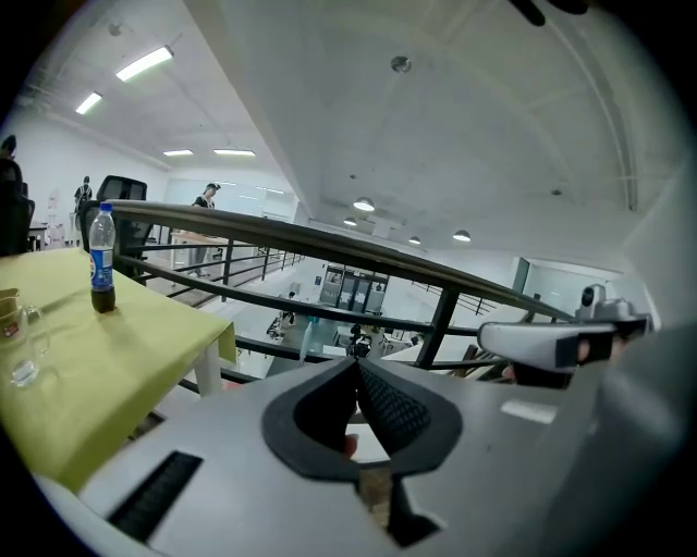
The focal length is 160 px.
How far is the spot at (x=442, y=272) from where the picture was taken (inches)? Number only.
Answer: 20.6
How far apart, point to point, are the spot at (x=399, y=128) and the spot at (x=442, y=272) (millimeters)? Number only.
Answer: 3304
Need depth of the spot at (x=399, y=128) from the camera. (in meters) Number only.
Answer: 2.333
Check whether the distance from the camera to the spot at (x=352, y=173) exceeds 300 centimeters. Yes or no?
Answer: yes
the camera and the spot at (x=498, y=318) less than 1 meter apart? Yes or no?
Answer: no
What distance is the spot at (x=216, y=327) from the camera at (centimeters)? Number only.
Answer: 31.0
